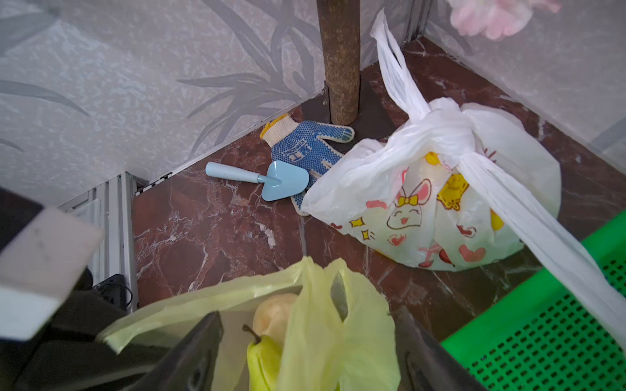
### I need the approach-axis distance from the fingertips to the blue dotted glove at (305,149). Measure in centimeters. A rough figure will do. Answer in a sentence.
The along-axis distance from the fingertips to the blue dotted glove at (305,149) works out to 34 cm.

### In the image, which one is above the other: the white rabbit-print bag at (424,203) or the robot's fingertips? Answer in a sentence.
In the image, the white rabbit-print bag at (424,203) is above the robot's fingertips.

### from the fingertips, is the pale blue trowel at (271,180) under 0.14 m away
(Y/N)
N

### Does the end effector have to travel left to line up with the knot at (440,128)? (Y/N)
N

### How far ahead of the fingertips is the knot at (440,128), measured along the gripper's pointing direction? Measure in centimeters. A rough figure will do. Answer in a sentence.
The fingertips would come level with the knot at (440,128) after a forward move of 13 cm.

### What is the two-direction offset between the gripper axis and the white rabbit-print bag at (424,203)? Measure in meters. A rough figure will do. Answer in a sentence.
The alignment correction needed for the white rabbit-print bag at (424,203) in the tool frame is 0.13 m to the right and 0.03 m down.

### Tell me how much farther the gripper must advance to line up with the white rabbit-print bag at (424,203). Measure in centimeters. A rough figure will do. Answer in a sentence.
The white rabbit-print bag at (424,203) lies ahead of the gripper tips, along the gripper axis, by 16 cm.

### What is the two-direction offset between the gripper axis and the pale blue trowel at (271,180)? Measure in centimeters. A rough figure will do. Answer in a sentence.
The alignment correction needed for the pale blue trowel at (271,180) in the gripper frame is 6 cm to the left and 6 cm down.

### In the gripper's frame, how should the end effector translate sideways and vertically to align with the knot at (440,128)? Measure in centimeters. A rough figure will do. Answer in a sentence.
In the tool frame, pointing the fingers straight at the knot at (440,128) calls for a shift of 12 cm to the right and 5 cm up.

